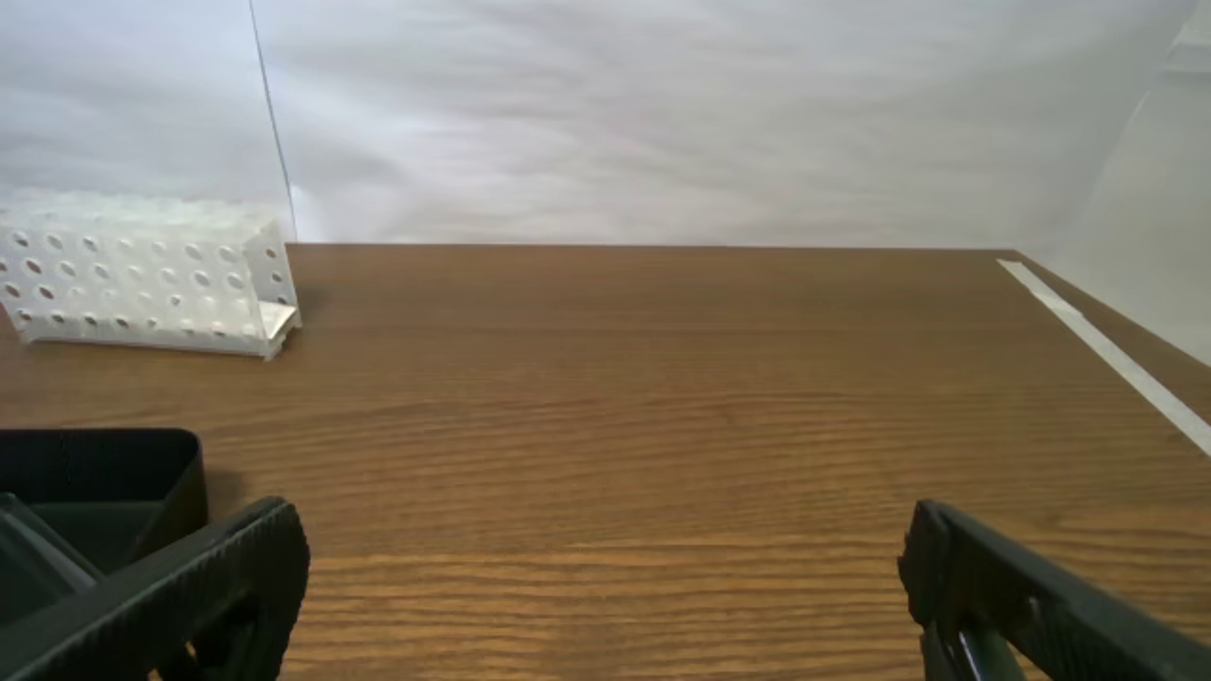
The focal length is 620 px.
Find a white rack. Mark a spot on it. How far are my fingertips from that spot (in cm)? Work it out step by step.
Where the fingertips would meet: at (604, 536), depth ≈ 9.9 cm
White rack: at (133, 271), depth ≈ 41.6 cm
Ahead = object depth - fingertip depth = 41.6 - 9.9 = 31.7 cm
Right of the fingertips ≈ -31.7 cm
Down from the fingertips ≈ -8.1 cm
Distance = √(ahead² + right² + down²) = √(31.7² + (-31.7)² + (-8.1)²) = 45.6 cm
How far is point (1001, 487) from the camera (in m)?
0.372
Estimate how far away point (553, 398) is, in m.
0.421
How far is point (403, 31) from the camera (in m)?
0.516
